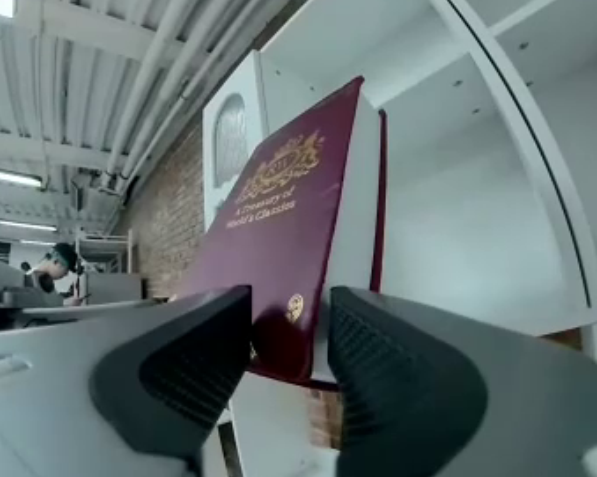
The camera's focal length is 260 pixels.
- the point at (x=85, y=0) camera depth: 89 centimetres
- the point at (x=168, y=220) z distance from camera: 202 centimetres
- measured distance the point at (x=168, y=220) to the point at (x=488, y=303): 210 centimetres
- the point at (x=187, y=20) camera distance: 118 centimetres
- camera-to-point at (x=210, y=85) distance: 147 centimetres
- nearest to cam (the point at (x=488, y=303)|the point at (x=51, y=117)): the point at (x=488, y=303)
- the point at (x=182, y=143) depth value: 186 centimetres
